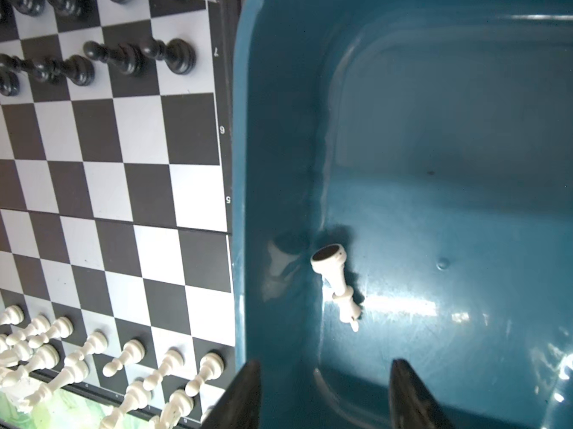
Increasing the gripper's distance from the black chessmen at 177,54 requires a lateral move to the right.
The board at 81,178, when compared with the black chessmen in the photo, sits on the left.
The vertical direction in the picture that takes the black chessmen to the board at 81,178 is down.
